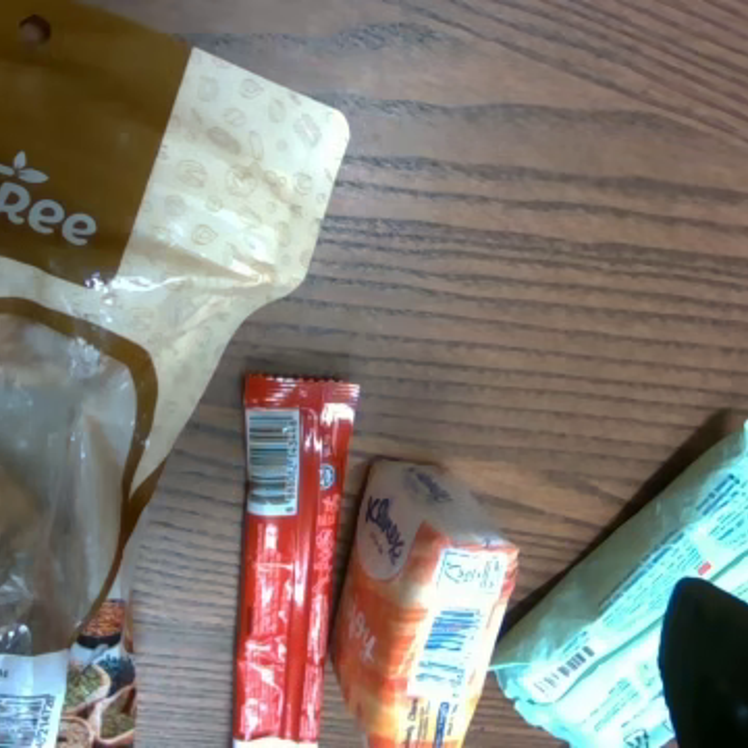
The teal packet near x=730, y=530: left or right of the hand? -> Right.
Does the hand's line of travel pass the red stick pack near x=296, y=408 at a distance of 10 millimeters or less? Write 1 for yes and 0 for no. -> 0
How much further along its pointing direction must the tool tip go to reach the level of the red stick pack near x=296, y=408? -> Roughly 10.1 centimeters.
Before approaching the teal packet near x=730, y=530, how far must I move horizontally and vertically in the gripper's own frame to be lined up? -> 14.4 centimeters right, 7.3 centimeters down.
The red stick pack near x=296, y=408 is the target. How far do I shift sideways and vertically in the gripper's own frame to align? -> 0.1 centimeters left, 2.2 centimeters down.
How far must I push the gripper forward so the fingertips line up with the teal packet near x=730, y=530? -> Roughly 10.8 centimeters.
